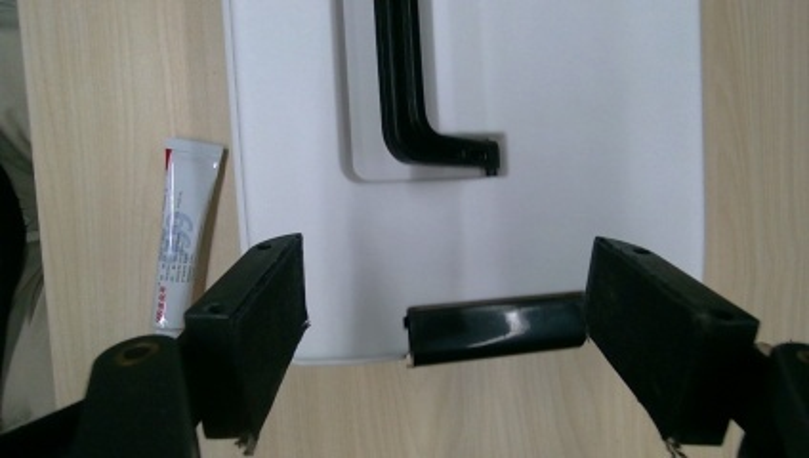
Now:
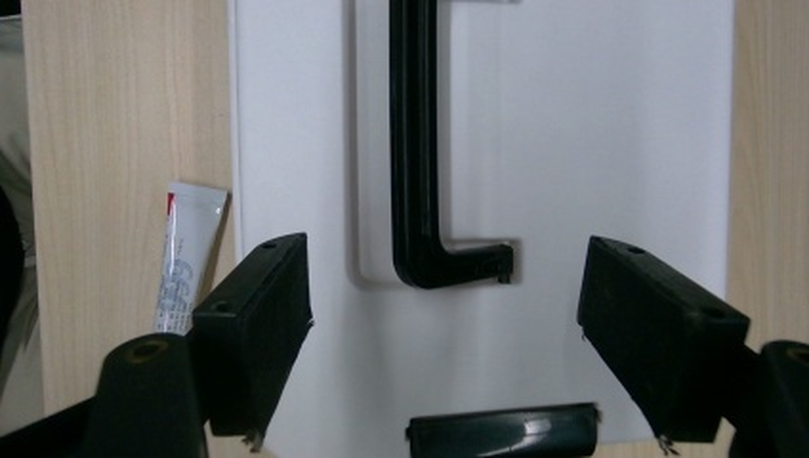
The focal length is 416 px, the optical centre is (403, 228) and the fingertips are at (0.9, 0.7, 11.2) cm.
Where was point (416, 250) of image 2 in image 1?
[405, 132]
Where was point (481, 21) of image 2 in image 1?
out of view
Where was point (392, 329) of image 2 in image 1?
[385, 221]
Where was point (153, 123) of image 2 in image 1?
[148, 82]
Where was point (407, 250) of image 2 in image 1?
[396, 132]
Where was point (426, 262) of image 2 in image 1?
[416, 139]
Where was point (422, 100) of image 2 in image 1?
out of view
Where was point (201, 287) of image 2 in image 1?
[201, 239]
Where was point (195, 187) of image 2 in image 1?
[192, 143]
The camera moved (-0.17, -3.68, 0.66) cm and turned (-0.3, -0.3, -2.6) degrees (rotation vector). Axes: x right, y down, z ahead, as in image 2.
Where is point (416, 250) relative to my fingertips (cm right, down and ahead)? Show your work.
In image 1: (405, 132)
Lens distortion: small
With the camera's turn undone = (405, 132) rotated by (0.3, 0.3, 2.6) degrees = (412, 130)
Shift in y = 130 - 250 = -120 px
Pixels from centre = 130 - 228 = -98 px
Depth = (focal length × move down - pixels from centre × move ahead) / shift = (416 × (-3.68) - (-98) × 0.66) / (-120) = (-1530.88 - (-64.68)) / (-120) = -1466.2 / (-120) = 12.2 cm
Right of the camera = (x - centre x) × depth / focal length = (416 - 403) × 12.2 / 416 = 0.4 cm
Down from the camera = (y - centre y) × depth / focal length = (250 - 228) × 12.2 / 416 = 0.6 cm
Offset = (right, down, depth) - fingertips = (0.4, 0.6, 12.2) - (0.9, 0.7, 11.2) = (-0.5, -0.1, 1.0) cm
Would closing now pinch that exact spot? maybe
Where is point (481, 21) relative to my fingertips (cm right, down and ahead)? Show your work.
In image 1: out of view, so can't triangulate
Depth ≈ 13.7 cm
Right of the camera = (x - centre x) × depth / focal length = (481 - 403) × 13.7 / 416 = 2.6 cm
Down from the camera = (y - centre y) × depth / focal length = (21 - 228) × 13.7 / 416 = -6.8 cm
Offset = (right, down, depth) - fingertips = (2.6, -6.8, 13.7) - (0.9, 0.7, 11.2) = (1.7, -7.5, 2.5) cm
Would closing now pinch that exact spot? no
